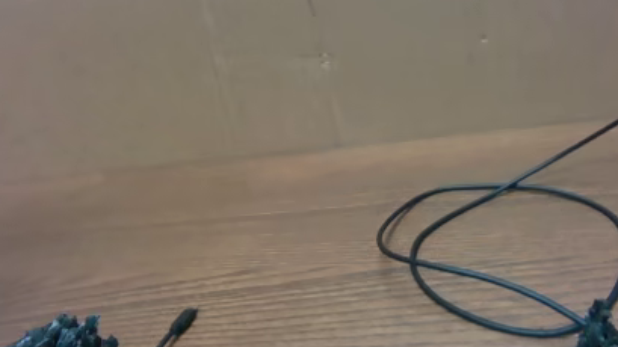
the camera and the brown cardboard wall near column 312, row 18 less than 0.31 meters apart? Return a boolean. False
For this photo, is point column 349, row 314 or point column 612, row 61 closer to the camera? point column 349, row 314
I'd like the distance from the camera to point column 109, row 249. [m] Round it. 0.55
